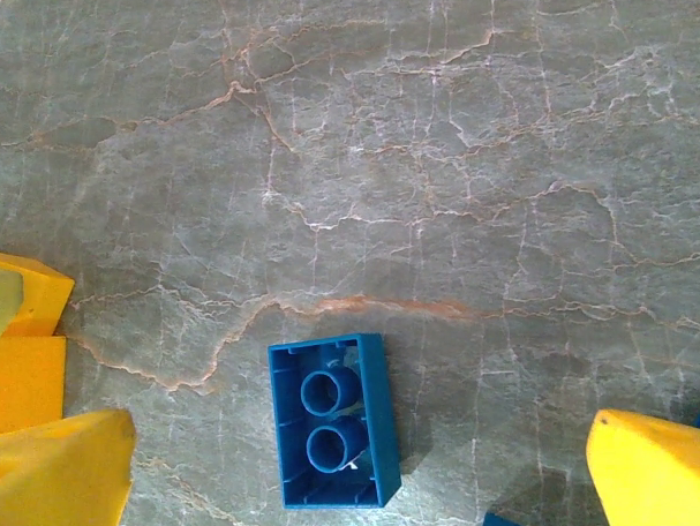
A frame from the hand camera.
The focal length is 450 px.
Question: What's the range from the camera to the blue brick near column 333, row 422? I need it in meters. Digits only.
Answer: 0.134

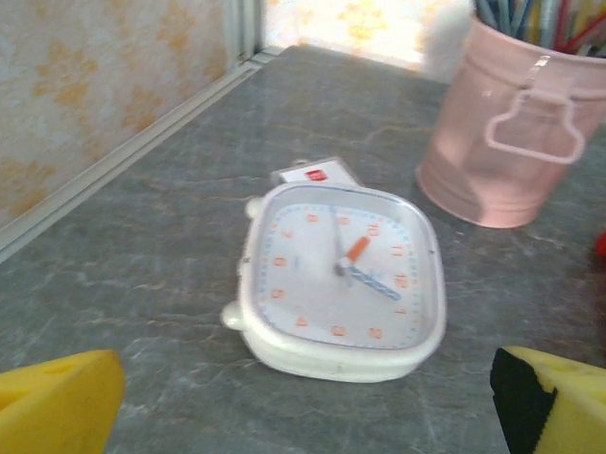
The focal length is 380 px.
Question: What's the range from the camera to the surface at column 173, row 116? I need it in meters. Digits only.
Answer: 0.333

